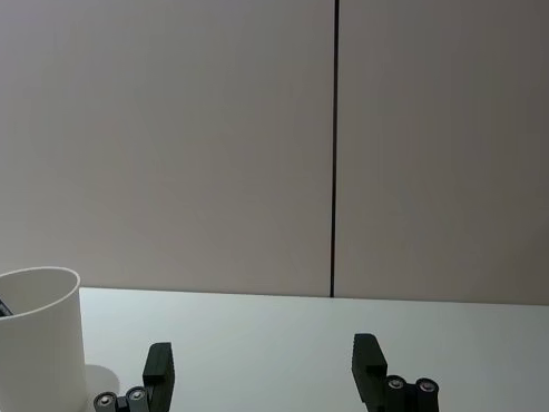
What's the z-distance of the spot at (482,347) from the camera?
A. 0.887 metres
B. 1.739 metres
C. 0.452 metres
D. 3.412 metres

C

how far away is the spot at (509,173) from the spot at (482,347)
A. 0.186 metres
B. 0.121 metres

A

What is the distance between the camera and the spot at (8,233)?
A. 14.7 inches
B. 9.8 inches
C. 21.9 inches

C

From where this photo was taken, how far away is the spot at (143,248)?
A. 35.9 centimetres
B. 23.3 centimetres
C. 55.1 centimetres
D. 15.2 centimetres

C

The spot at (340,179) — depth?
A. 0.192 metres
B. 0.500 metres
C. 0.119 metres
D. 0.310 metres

B

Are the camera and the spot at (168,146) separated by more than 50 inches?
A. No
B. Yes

A

